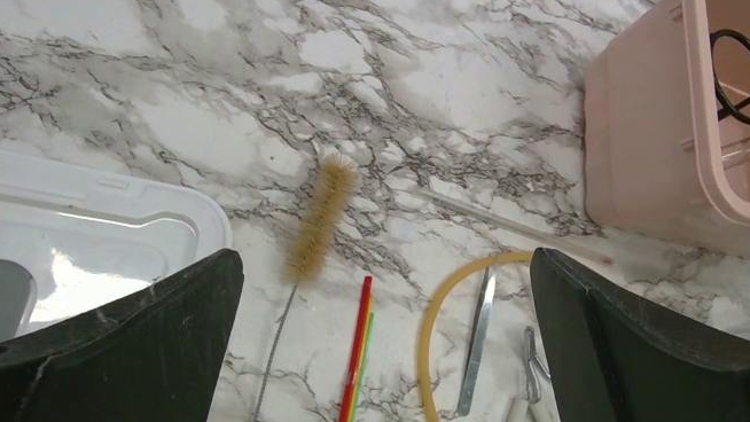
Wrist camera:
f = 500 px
Name the horizontal side of the gripper, as seen in the picture, where the tan bristle brush @ <338, 174> is. -> left
What's the horizontal direction, as seen in this image, that the curved tan rubber tube @ <514, 257> should be moved to line up with the gripper? -> left
To place the curved tan rubber tube @ <514, 257> at the tan bristle brush @ <338, 174>, would a person move it down or up in the picture? -> up
